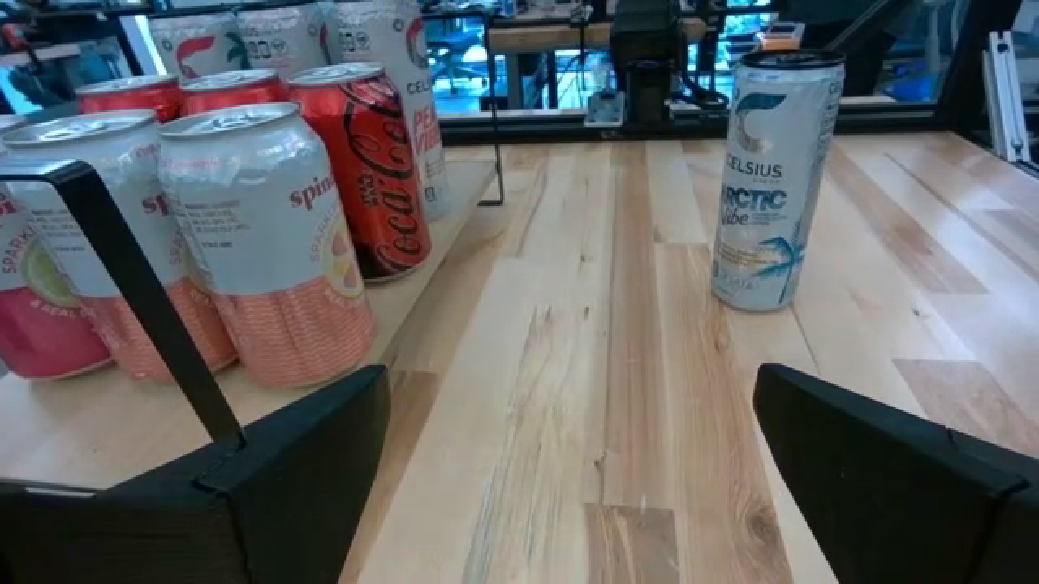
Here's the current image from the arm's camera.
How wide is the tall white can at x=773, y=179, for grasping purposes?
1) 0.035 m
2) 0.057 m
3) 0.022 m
2)
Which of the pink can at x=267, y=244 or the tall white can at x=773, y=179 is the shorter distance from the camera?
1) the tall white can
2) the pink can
2)
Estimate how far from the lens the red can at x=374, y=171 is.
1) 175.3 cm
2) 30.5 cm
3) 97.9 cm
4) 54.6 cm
2)
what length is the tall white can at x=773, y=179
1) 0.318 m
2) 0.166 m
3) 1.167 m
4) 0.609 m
2)
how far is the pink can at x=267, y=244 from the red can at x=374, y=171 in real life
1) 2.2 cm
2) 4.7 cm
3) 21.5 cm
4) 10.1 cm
4)
